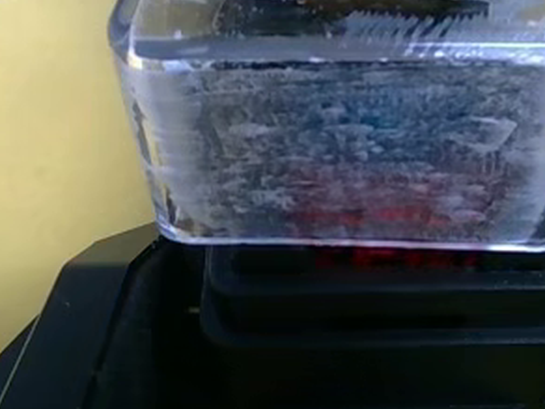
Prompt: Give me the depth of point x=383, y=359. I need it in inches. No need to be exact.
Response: Around 3 in

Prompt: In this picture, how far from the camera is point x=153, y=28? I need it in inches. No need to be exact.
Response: Around 2 in

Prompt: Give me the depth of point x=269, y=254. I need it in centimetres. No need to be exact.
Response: Around 7 cm

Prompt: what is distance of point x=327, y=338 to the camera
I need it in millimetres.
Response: Around 75 mm

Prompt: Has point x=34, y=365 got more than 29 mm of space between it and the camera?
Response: Yes

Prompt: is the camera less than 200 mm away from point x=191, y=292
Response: Yes

